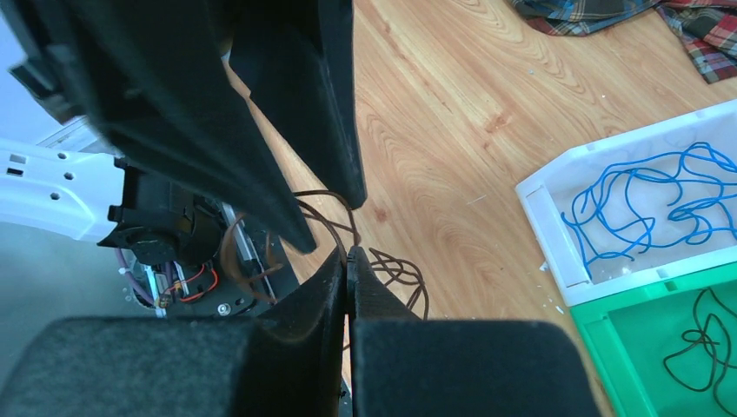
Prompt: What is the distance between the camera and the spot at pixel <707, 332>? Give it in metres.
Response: 0.312 m

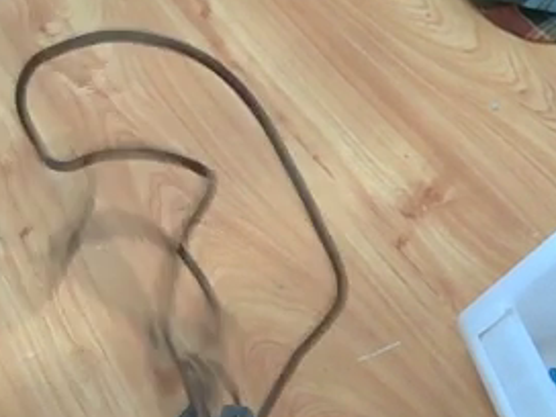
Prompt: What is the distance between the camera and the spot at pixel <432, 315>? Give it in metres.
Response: 0.438 m

